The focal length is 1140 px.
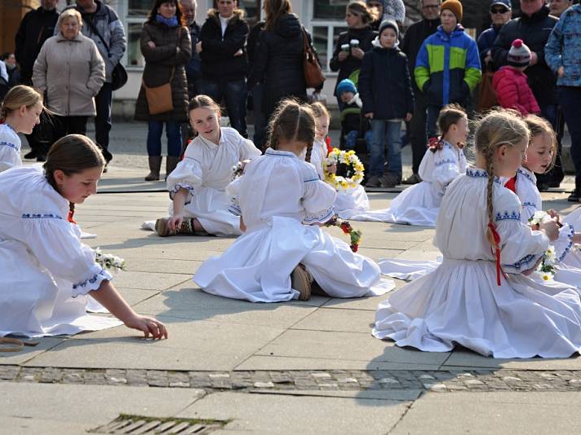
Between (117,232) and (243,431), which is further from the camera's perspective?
(117,232)

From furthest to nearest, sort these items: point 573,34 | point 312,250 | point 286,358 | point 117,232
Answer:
1. point 573,34
2. point 117,232
3. point 312,250
4. point 286,358

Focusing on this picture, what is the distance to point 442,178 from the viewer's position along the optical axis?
1110cm

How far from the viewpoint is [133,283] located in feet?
23.2

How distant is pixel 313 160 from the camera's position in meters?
10.8

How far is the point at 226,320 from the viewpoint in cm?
613

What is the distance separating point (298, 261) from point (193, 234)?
271 cm

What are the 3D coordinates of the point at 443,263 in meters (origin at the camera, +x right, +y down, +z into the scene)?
(0.80, 0.24, 5.96)

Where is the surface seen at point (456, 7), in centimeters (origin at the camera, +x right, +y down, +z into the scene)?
(194, -246, 1332)

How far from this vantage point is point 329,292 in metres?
6.98

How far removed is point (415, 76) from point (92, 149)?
859 centimetres

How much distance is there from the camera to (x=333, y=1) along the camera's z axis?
25.6 m

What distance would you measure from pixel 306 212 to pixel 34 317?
2.24 m

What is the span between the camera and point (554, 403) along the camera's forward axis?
15.1 feet

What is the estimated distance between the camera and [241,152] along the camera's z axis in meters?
9.80

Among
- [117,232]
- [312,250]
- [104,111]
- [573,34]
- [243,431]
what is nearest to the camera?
[243,431]

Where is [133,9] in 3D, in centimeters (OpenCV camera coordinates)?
(-364, -483, 2626)

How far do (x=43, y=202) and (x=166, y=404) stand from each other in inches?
60.8

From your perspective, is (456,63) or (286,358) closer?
(286,358)

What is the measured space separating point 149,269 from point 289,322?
1.79m

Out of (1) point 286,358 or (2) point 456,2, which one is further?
(2) point 456,2

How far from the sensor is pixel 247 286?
685 cm

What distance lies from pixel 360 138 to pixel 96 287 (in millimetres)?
9003
